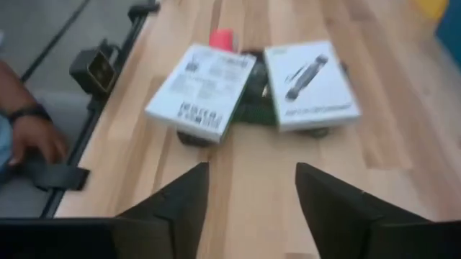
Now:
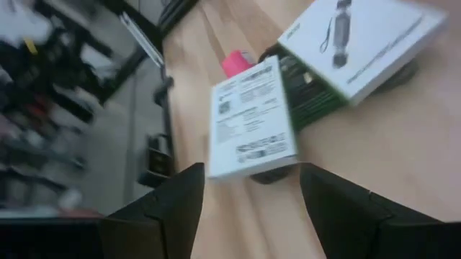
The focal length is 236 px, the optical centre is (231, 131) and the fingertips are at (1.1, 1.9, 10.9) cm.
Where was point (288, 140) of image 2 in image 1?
[223, 123]
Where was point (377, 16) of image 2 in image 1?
[331, 85]
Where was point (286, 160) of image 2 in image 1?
[212, 135]
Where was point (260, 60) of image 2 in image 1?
[242, 52]
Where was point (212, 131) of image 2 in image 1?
[170, 77]
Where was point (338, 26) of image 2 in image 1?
[306, 72]
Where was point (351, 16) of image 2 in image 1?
[318, 72]
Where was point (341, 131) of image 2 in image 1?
[260, 142]
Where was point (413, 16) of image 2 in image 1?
[346, 101]
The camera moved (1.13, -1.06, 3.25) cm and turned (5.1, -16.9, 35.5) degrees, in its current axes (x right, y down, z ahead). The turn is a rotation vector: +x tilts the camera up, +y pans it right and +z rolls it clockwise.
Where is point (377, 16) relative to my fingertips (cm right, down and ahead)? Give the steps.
Match in image 1: (331, 85)
Lens distortion: small
Without the rotation = (331, 85) rotated by (-5.1, 16.9, -35.5) degrees = (369, 21)
Parallax in x = 369 - 377 = -8 px, too small to triangulate
Depth: about 19.3 cm
Right of the camera: about 12.1 cm
Down from the camera: about -9.5 cm
From the fingertips = (right, down, depth) - fingertips = (12.1, -9.5, 19.3) - (1.1, 1.9, 10.9) = (11.0, -11.4, 8.4) cm
Would closing now pinch that exact spot? no
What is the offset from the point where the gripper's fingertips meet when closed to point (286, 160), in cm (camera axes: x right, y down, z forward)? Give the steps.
Match in image 1: (212, 135)
Lens distortion: small
Without the rotation = (212, 135) rotated by (-5.1, 16.9, -35.5) degrees = (291, 144)
Parallax in y = 144 - 160 = -16 px
Pixels from centre = 144 - 131 = 13 px
Depth = (focal length * move down - pixels from centre * move ahead) / parallax = (236 * (-1.06) - 13 * 3.25) / (-16) = (-250.16 - 42.25) / (-16) = -292.41 / (-16) = 18.3 cm
Right of the camera = (x - centre x) * depth / focal length = (286 - 231) * 18.3 / 236 = 4.3 cm
Down from the camera = (y - centre y) * depth / focal length = (160 - 131) * 18.3 / 236 = 2.2 cm
From the fingertips = (right, down, depth) - fingertips = (4.3, 2.2, 18.3) - (1.1, 1.9, 10.9) = (3.2, 0.3, 7.4) cm
Would closing now pinch that exact spot? no
